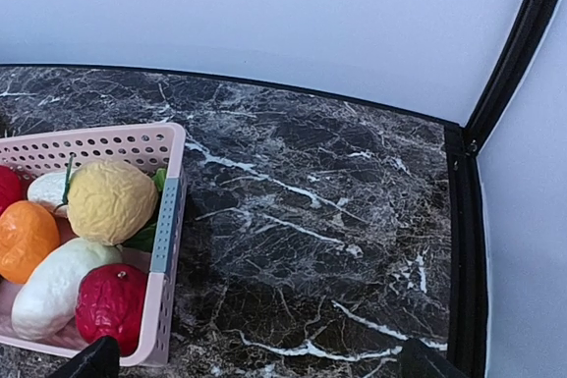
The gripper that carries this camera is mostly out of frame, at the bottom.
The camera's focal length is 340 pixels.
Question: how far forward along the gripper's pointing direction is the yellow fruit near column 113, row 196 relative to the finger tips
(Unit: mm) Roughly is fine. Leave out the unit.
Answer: 151

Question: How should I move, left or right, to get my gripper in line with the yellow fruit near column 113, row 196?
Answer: left

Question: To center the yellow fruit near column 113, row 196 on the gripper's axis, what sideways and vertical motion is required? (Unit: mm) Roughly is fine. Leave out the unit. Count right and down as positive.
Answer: [-110, 20]

